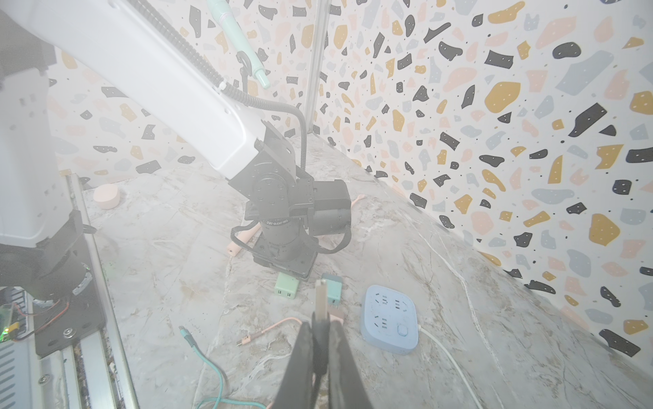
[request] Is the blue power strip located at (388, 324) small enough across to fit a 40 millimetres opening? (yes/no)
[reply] No
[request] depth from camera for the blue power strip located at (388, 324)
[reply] About 398 millimetres
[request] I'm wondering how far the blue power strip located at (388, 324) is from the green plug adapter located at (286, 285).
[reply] About 192 millimetres
